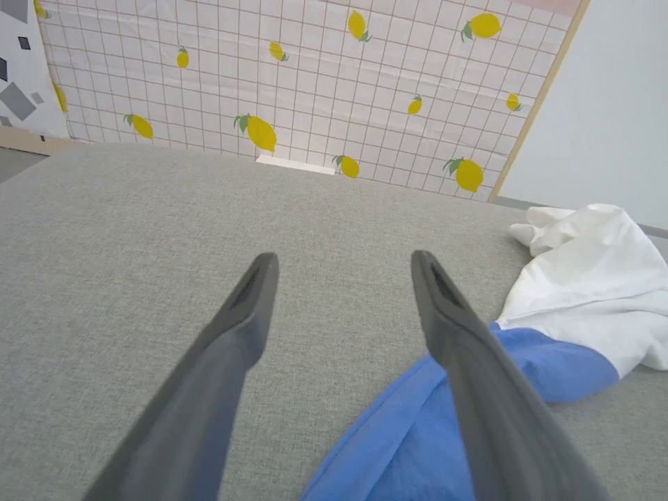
From the lens, the surface at column 492, row 253 is about 353 millimetres away.
Seen from the camera, the surface at column 645, row 126 lies at a depth of 975 millimetres.
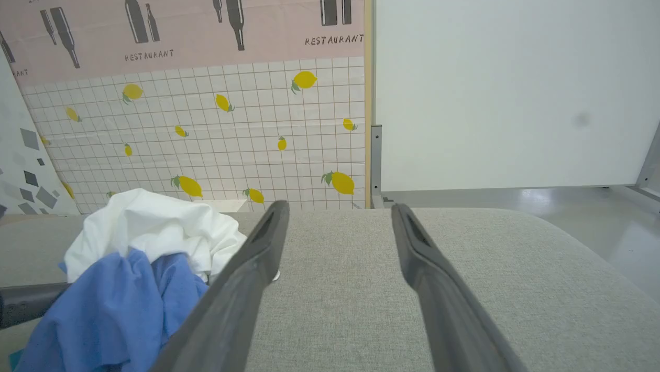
From the lens, the surface at column 417, row 335 is about 221 millimetres away.
Seen from the camera, the surface at column 590, row 21 lies at a depth of 800 millimetres.
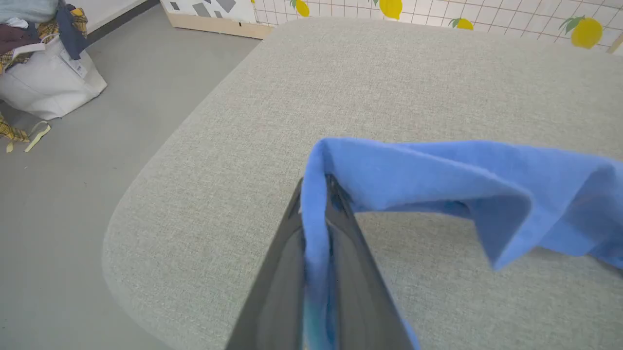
From the lens, the surface at column 393, row 64 is about 309 millimetres away.
Seen from the camera, the surface at column 191, row 275 lies at a depth of 198 millimetres.
